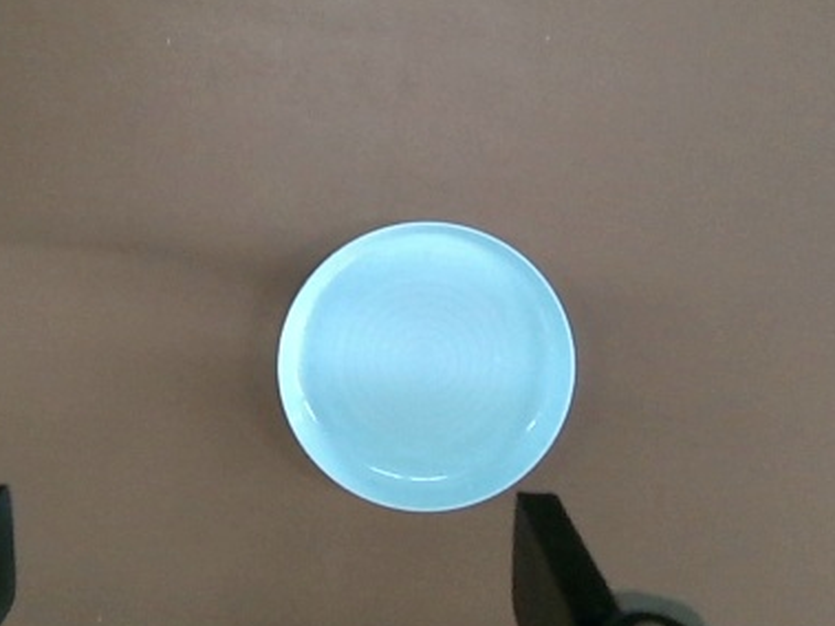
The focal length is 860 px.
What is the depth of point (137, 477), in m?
0.564
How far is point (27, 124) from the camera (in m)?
0.547
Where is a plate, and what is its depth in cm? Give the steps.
Location: (424, 340)
Opposite edges: (278, 367), (573, 367)
Apparent size = 573 - 278 = 295 px
True size ≈ 18.4 cm
Distance = focal length × true size / apparent size = 860 × 18.4 / 295 = 53.6 cm
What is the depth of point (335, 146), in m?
0.540
